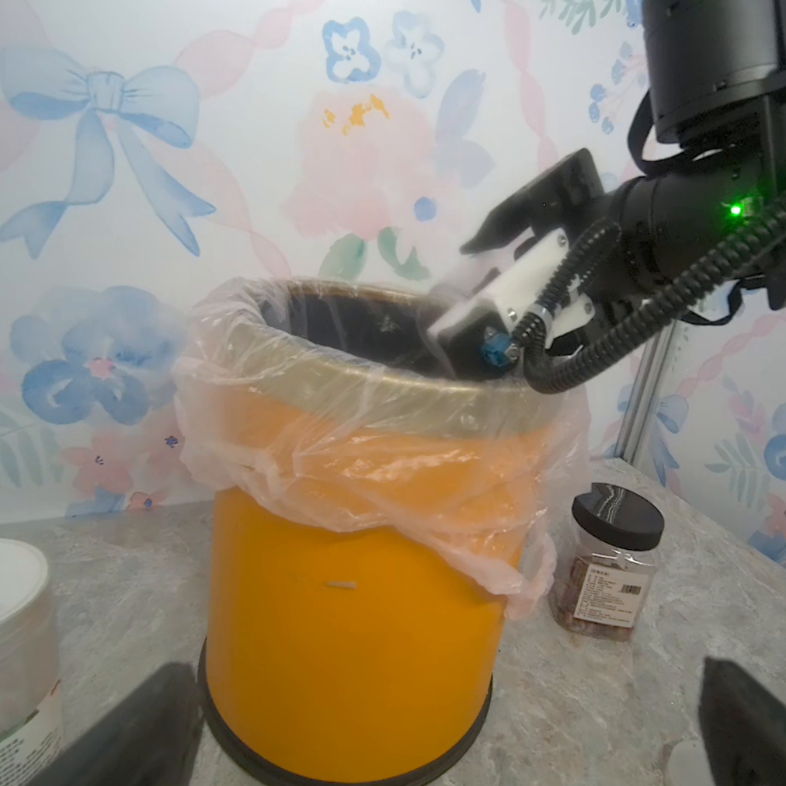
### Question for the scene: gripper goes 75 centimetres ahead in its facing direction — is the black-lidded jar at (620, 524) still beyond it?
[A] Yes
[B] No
[B]

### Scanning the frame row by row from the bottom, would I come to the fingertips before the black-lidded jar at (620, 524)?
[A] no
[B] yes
[B]

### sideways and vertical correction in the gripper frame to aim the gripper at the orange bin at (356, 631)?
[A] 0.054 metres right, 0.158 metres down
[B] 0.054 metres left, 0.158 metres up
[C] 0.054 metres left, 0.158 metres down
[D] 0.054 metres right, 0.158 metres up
[C]

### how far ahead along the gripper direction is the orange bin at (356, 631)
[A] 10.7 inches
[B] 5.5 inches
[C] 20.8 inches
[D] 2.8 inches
[B]

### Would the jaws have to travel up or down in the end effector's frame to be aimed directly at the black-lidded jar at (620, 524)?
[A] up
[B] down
[B]

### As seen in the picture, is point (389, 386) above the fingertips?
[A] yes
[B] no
[A]

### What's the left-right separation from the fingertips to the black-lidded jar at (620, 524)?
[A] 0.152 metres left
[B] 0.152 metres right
[B]

